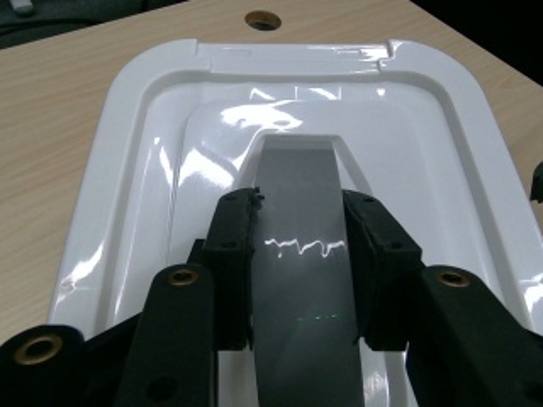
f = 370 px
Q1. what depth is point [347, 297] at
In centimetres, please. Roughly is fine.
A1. Around 8 cm

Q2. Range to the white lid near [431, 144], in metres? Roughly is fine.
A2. Around 0.16 m

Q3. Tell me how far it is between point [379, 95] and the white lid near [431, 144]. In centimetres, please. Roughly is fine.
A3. Around 3 cm

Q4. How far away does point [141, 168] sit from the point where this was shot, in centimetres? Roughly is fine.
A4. Around 15 cm

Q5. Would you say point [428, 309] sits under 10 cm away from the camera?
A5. Yep

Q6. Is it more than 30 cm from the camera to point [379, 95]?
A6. Nope

